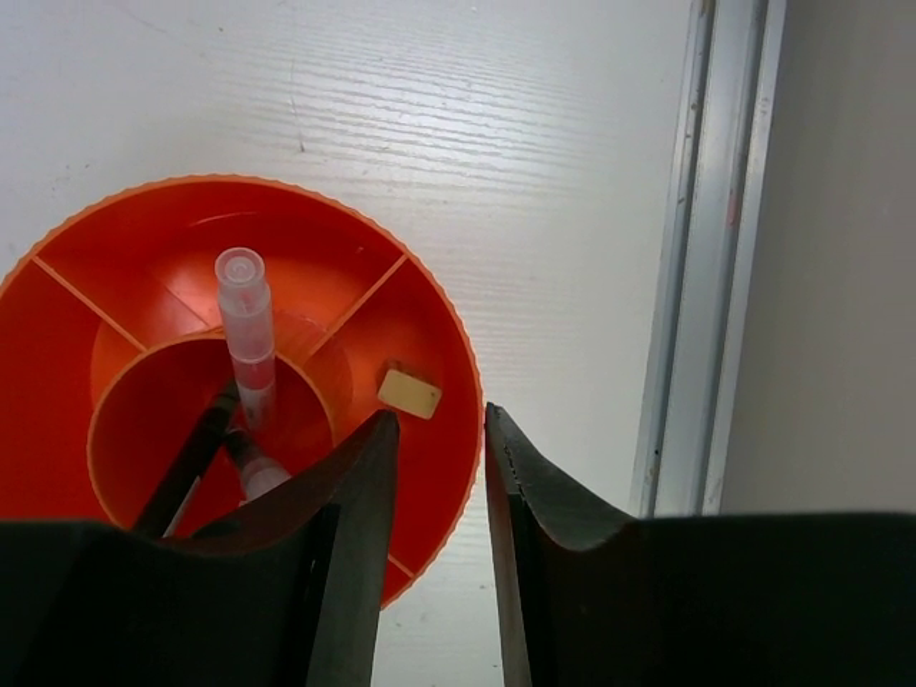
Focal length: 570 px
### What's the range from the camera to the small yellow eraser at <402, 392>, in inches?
approximately 9 inches

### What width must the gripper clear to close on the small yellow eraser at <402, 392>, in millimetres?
approximately 13 millimetres

